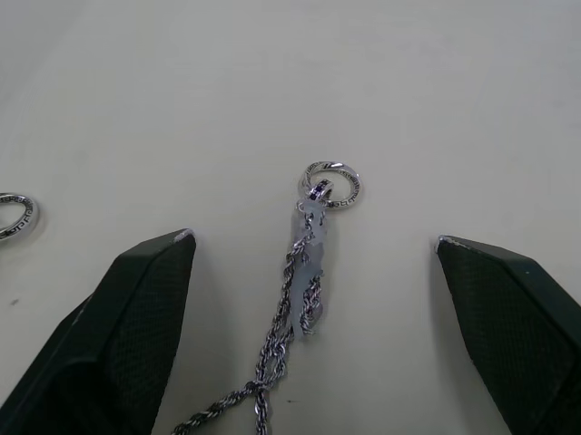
Estimate how far from the lens pixel 289,265 is. Give it in centimetres. ~9 centimetres
How much further from the camera does pixel 231,319 appear to be than pixel 534,321, in centimetres? ~3 centimetres
Depth estimate for pixel 502,266, please. Give it in centimetres. ~7 centimetres
is the camera less than 5 centimetres away from pixel 214,251
(Y/N) N
Tell me the distance from the camera to pixel 331,286. Give it in centimetres. ~9 centimetres
